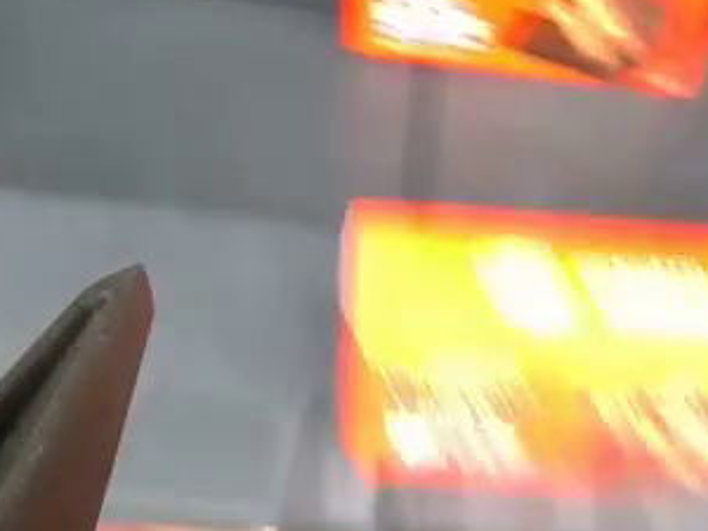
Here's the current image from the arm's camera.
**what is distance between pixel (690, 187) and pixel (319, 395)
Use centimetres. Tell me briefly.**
In the real scene, pixel (690, 187) and pixel (319, 395) are separated by 23.8 cm, point to point.

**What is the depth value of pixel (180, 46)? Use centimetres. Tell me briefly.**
The depth of pixel (180, 46) is 45.7 cm.

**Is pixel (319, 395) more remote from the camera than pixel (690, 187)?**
nope

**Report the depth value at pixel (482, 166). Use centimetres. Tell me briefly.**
Pixel (482, 166) is at a depth of 41.5 cm.

